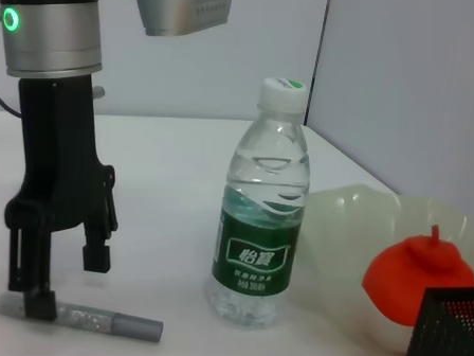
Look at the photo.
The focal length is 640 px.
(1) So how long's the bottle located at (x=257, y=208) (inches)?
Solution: I'd guess 7.0 in.
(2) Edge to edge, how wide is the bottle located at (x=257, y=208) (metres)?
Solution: Something like 0.057 m.
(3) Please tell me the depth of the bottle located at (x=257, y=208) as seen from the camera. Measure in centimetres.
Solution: Roughly 43.8 cm.
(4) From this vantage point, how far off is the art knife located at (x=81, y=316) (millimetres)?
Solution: Close to 430 mm.
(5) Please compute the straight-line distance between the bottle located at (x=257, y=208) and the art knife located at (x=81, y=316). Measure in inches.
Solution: It comes to 5.4 in.
